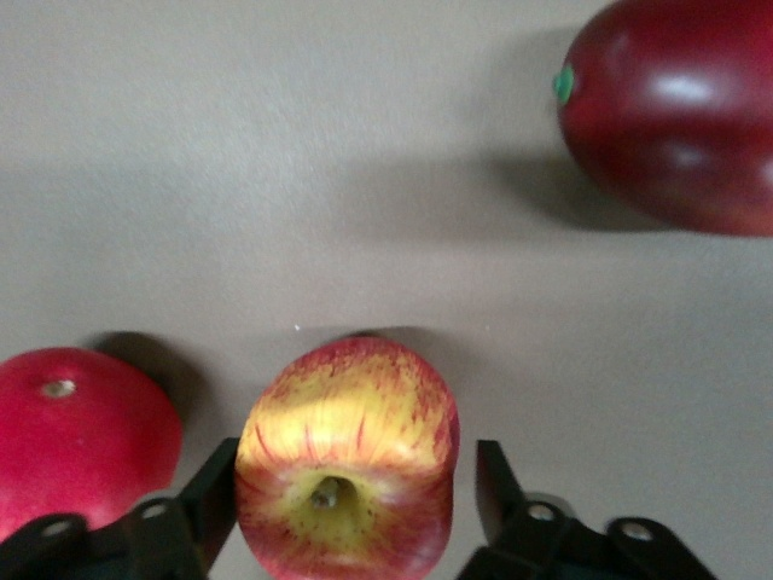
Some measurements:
Work out how far the red-and-yellow apple @ (348, 475) is from the camera's viewpoint. Round it. Don't use digits.
twelve centimetres
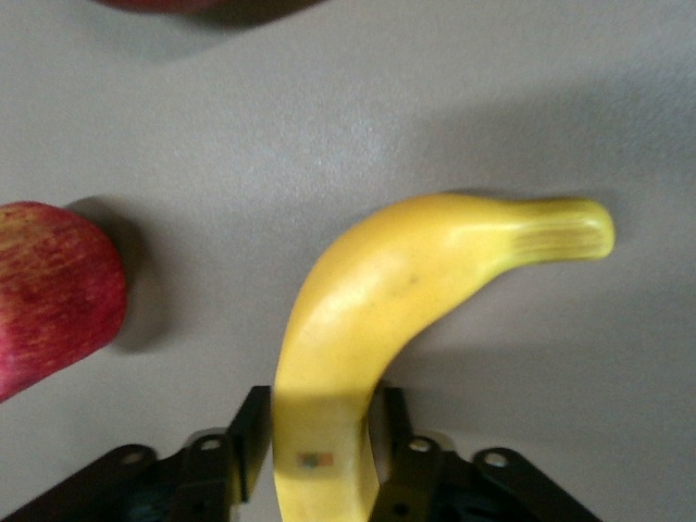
Work out how far the banana @ (381, 315) is from the camera's viewpoint. Round it. Don't use digits.
eleven centimetres
